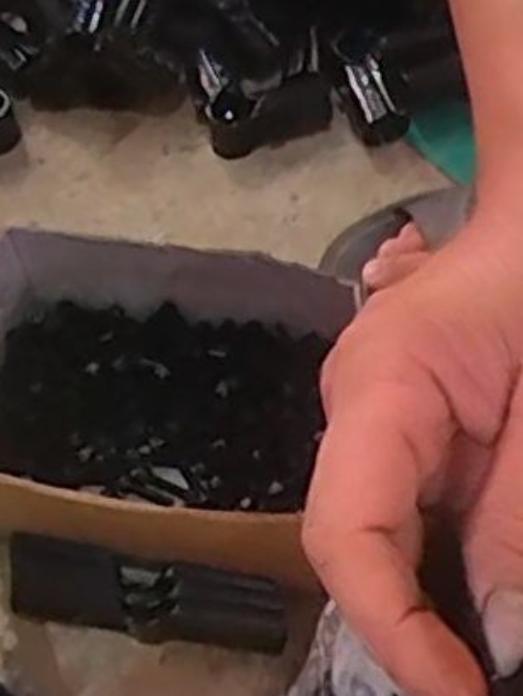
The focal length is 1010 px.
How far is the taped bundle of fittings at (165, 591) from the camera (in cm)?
48.6
